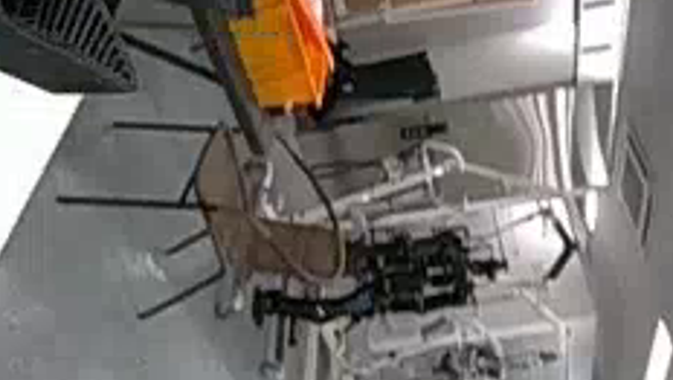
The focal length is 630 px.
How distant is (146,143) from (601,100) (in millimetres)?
3967

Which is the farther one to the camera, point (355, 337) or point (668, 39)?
point (355, 337)

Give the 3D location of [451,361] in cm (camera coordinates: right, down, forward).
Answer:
(78.3, 117.2, 421.1)

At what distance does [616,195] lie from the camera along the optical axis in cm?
559.2

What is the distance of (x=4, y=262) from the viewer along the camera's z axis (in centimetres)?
174.4

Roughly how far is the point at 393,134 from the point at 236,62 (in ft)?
12.737

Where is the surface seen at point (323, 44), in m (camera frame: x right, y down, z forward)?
(-0.030, -0.340, 1.519)

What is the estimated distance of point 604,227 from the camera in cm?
603.8

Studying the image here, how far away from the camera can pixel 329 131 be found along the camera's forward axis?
527.4 cm

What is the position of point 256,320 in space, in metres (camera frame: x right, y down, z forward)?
(-0.445, 0.733, 3.492)

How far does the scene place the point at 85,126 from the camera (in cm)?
224.7

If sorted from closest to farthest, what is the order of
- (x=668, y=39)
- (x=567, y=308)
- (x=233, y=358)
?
1. (x=233, y=358)
2. (x=668, y=39)
3. (x=567, y=308)

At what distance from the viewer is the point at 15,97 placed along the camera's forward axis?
67.5cm

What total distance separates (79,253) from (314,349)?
8.244ft

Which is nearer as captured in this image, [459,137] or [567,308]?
[459,137]

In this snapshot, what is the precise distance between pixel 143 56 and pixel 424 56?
308.8 centimetres

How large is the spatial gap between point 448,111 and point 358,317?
2.303 m

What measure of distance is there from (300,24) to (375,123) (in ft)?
12.491

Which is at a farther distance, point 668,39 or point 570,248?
point 668,39

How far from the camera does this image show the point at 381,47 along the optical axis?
531.6cm

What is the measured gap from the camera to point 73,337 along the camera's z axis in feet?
6.428

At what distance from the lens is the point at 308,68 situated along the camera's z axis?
1.486 meters

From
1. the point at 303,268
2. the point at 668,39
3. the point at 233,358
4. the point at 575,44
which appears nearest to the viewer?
the point at 303,268
